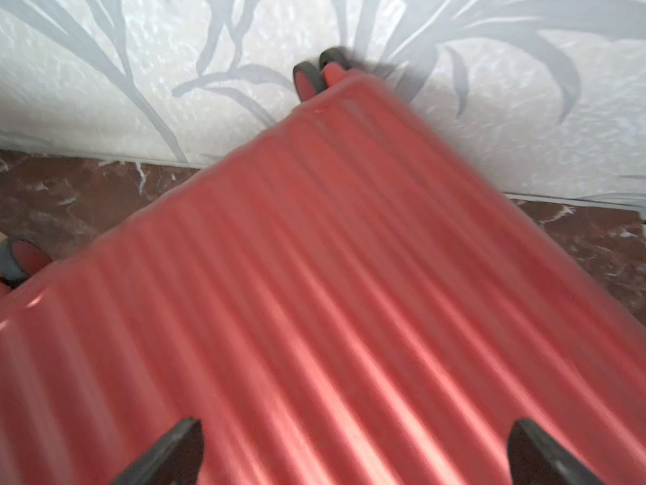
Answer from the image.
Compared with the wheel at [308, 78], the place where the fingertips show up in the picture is lower.
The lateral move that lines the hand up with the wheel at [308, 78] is 5.3cm left.
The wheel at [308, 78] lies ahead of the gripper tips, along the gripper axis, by 33.1cm.
